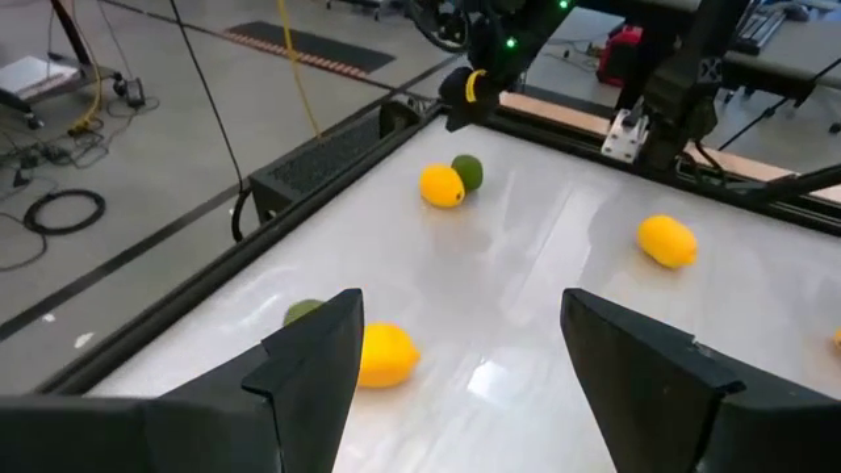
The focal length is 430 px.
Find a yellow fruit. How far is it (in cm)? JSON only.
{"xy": [664, 235], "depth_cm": 48.7}
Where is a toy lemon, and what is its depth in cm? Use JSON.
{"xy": [389, 354], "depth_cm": 34.8}
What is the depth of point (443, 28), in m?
0.461
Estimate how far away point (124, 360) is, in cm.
36.3
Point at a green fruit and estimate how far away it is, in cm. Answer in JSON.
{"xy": [465, 163], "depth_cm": 56.6}
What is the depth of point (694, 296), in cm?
47.0
